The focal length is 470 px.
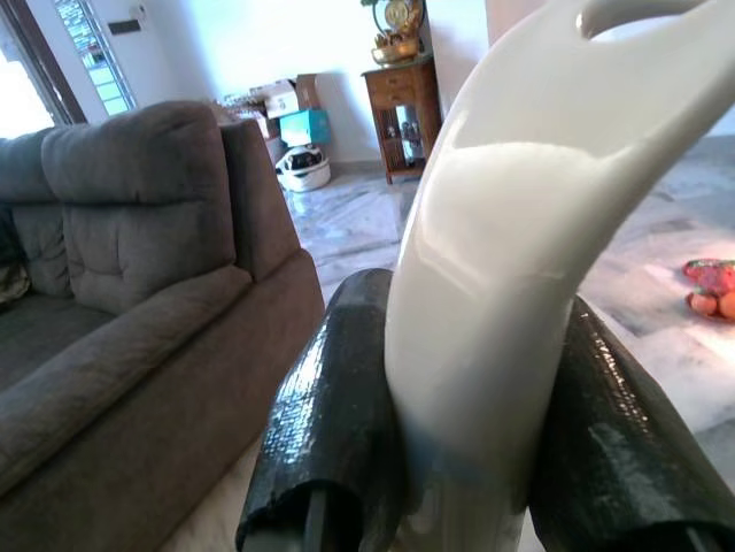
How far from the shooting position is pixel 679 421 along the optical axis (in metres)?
0.061

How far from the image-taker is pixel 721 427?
1.042 metres

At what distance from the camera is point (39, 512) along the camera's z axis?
83.6cm

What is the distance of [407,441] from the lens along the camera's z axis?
6.1 cm

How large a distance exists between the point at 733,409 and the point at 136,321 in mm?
1361

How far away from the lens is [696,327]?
1328 mm

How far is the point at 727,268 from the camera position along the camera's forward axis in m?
1.344

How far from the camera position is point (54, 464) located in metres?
0.843

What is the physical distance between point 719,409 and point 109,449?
4.377 feet

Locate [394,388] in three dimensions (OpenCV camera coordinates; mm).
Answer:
(4, 16, 61)

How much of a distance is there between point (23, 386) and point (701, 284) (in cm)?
172.1

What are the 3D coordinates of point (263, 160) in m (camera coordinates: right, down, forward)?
(-0.264, -0.277, 1.189)

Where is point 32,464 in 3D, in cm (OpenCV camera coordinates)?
(-58.9, 34.4, 82.2)

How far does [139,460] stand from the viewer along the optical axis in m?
0.940

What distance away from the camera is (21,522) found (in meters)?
0.824
